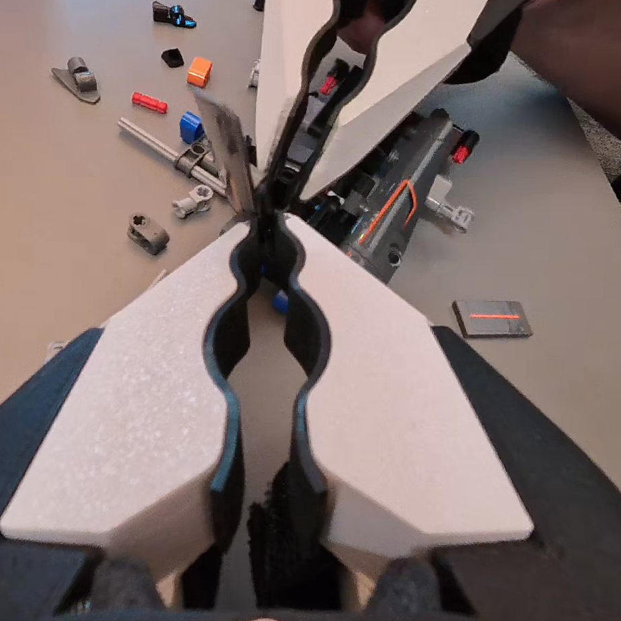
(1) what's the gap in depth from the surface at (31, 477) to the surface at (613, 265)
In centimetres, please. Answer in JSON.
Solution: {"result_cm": 21.0}
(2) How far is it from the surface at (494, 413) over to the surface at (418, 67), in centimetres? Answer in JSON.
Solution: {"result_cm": 10.9}
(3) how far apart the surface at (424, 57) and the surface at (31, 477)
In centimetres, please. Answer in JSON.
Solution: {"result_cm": 14.2}
